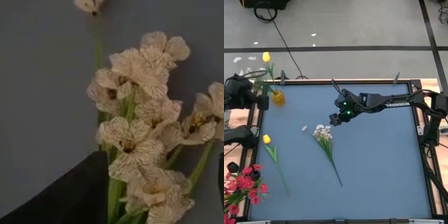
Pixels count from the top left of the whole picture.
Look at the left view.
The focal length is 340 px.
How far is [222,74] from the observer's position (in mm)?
198

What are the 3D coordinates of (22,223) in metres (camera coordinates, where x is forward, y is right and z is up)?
(0.063, -0.016, -0.020)

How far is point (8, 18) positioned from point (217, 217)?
26.3cm

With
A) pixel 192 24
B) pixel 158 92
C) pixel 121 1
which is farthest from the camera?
pixel 121 1

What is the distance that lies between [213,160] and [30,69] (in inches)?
7.47

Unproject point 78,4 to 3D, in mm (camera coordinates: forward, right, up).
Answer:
(251, -24, 78)

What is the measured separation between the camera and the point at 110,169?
183mm

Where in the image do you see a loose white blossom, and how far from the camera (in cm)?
[89,2], 24.5 cm

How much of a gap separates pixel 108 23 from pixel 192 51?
0.246 feet

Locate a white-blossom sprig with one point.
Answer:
[151, 137]

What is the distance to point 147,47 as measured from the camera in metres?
0.187

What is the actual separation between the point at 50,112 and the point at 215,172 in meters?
0.155

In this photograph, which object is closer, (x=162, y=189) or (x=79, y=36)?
(x=162, y=189)

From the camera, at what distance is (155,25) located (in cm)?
22.8

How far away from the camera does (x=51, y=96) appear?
29.6 cm

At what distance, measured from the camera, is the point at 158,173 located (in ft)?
0.605

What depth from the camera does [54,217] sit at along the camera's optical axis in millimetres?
65

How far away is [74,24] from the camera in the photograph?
27.9 cm

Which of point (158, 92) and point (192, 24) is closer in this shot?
point (158, 92)
